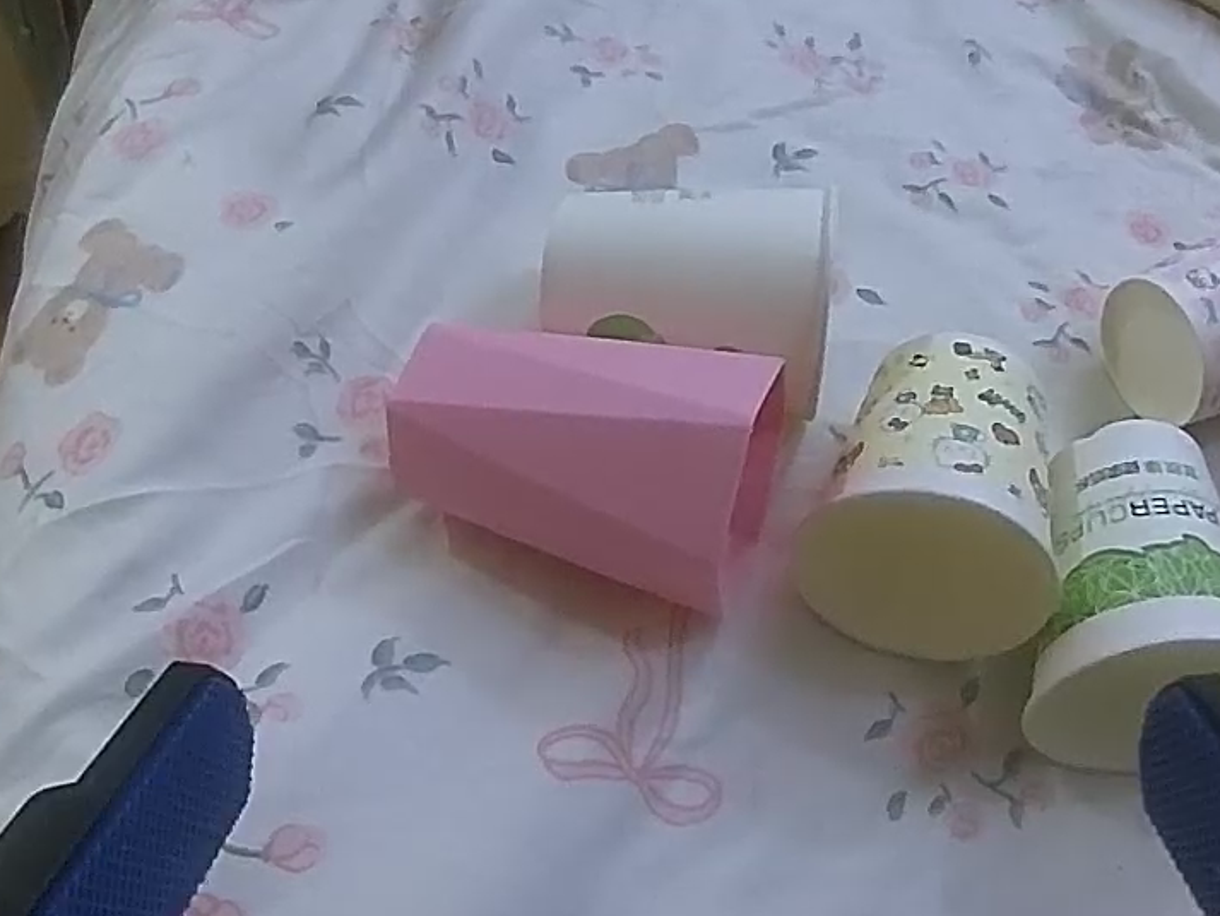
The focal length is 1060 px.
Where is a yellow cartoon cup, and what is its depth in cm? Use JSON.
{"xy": [936, 504], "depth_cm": 24.4}
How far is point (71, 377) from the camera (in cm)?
28.1
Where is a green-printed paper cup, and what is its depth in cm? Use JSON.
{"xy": [1150, 598], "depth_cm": 23.8}
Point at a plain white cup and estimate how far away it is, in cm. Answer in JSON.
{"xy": [688, 290], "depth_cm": 28.9}
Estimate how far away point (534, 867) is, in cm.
22.9
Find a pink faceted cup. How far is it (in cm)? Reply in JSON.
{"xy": [594, 464], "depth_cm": 25.2}
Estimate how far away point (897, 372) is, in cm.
29.1
